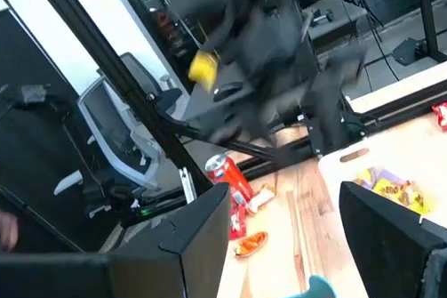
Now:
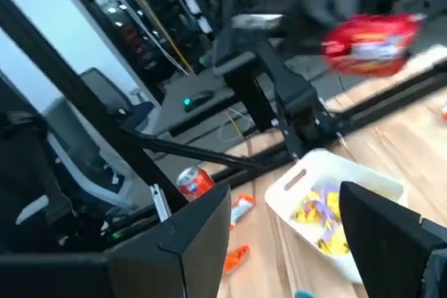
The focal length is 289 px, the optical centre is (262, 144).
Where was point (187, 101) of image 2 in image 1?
[216, 91]
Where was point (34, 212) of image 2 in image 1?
[70, 184]
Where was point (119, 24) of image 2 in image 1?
[153, 10]
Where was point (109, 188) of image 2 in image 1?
[137, 168]
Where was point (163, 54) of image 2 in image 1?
[194, 42]
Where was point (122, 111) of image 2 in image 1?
[152, 96]
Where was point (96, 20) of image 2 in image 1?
[132, 5]
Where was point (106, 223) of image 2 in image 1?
[136, 200]
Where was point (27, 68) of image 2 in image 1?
[69, 50]
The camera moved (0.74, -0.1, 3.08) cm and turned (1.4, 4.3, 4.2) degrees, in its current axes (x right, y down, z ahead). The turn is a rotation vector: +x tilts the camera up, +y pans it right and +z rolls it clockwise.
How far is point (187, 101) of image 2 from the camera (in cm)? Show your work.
Same point in image 1: (216, 91)
Lens distortion: small
Corrected for the turn = (216, 91) rotated by (-1.4, -4.3, -4.2) degrees = (190, 102)
Disparity in x = 190 - 187 = 3 px, too small to triangulate
Estimated depth ~ 108.9 cm
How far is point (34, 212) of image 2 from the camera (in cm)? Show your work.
Same point in image 1: (70, 184)
Lens distortion: small
Corrected for the turn = (70, 184) rotated by (-1.4, -4.3, -4.2) degrees = (40, 209)
Disparity in x = 40 - 34 = 6 px, too small to triangulate
Estimated depth ~ 141.0 cm
